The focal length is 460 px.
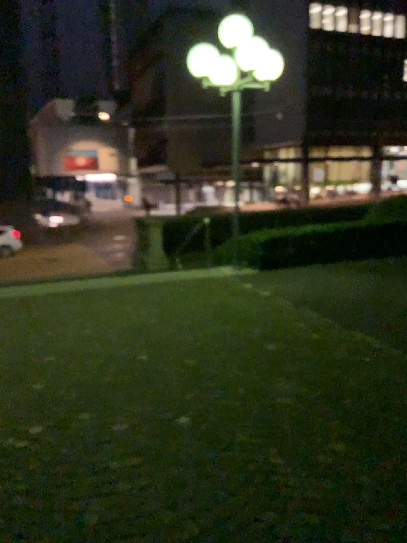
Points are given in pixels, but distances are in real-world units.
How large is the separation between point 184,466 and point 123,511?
45 centimetres

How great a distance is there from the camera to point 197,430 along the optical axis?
115 inches

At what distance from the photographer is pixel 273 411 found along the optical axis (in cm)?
312

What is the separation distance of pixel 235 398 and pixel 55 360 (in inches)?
70.4

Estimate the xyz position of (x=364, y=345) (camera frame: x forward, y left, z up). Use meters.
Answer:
(4.33, -1.52, -0.75)

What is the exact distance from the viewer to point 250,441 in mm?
2777

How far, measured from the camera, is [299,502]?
2.24 metres

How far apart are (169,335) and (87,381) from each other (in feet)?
4.25

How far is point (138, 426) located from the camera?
9.83 ft

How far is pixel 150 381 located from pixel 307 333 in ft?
6.04

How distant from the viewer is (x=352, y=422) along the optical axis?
9.73 ft

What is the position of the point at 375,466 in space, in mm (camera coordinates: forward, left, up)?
(2496, -936, -1090)

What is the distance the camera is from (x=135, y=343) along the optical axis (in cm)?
460

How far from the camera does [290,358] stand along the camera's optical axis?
13.3 feet

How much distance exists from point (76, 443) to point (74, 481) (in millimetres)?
384

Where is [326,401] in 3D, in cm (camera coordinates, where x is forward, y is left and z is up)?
(326, -88, -96)

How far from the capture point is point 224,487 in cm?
236
